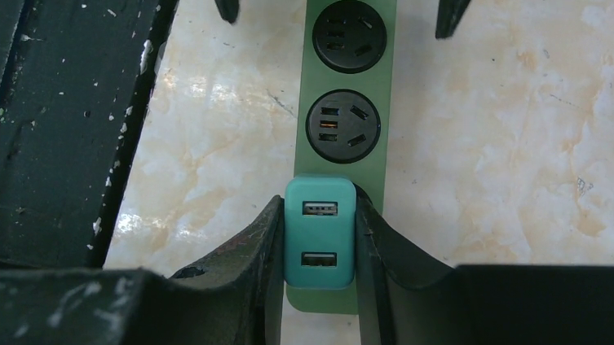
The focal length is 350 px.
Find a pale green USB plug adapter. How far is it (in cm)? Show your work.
Pixel: (320, 195)
Edges: (320, 176), (320, 289)
Size in the image = 289 - 176 = 113 px
True size: about 4.0 cm
Distance from the camera = focal length * true size / size in the image = 350 * 4.0 / 113 = 12.4 cm
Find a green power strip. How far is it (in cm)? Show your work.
Pixel: (322, 80)
Edges: (301, 79), (390, 85)
Size in the image = sqrt((390 - 301)^2 + (85 - 79)^2) = 89 px
True size: about 4.4 cm
Distance from the camera = focal length * true size / size in the image = 350 * 4.4 / 89 = 17.3 cm
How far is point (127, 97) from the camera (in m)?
0.189
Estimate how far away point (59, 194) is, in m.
0.184
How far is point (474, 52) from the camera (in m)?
0.215
